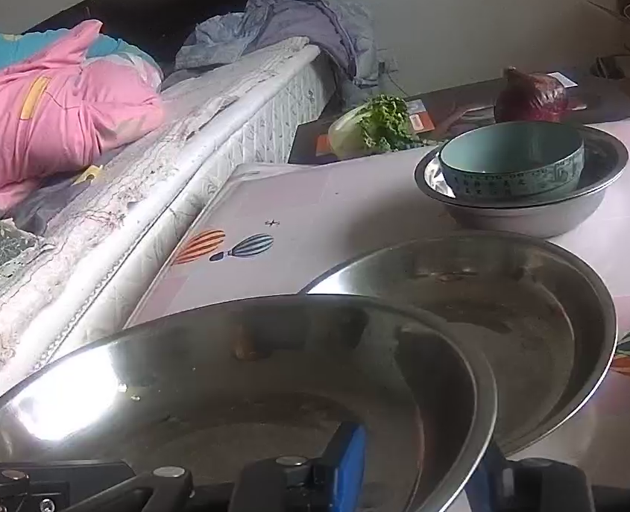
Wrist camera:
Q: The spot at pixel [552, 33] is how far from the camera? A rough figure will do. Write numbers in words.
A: One hundred seventy-one centimetres.
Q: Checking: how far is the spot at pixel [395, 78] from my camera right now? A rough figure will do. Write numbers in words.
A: One hundred ninety-one centimetres.
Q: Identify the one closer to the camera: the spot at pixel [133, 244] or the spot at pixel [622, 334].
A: The spot at pixel [622, 334].
